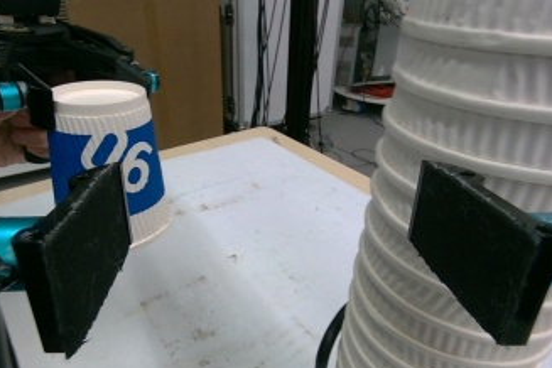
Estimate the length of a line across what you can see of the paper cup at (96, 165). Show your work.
Actual span ≈ 6.2 cm
Opposite edges: (53, 173), (158, 154)
Span in pixels = √((158 - 53)² + (173 - 154)²) = 107 px
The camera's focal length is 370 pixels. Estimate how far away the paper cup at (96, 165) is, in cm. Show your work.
Depth = focal length · actual span / span in pixels = 370 · 6.2 / 107 = 21.4 cm
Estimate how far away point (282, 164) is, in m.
0.657
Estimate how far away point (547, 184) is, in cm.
9.0
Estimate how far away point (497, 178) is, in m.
0.091
